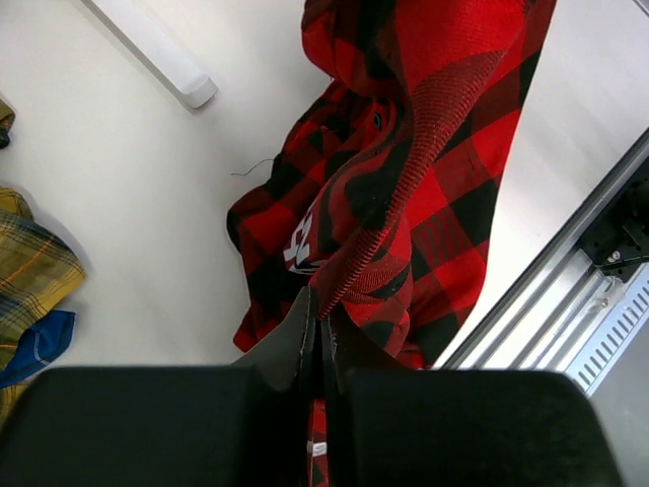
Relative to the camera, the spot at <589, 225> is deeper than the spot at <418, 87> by 34.1 cm.
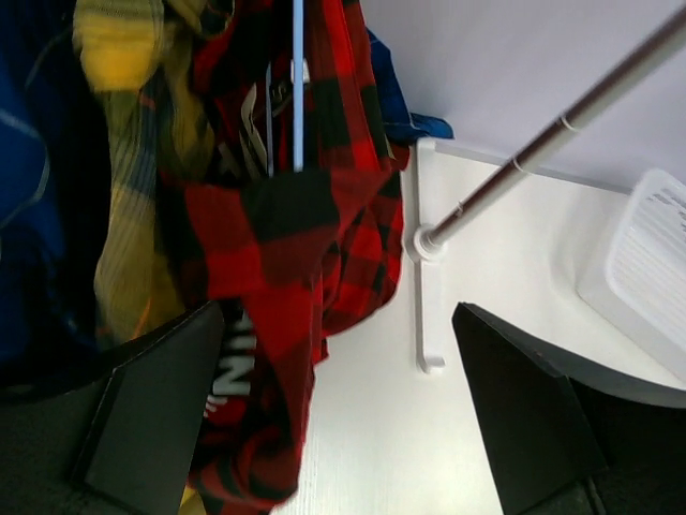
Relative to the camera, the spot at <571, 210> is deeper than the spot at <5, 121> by 57.2 cm.
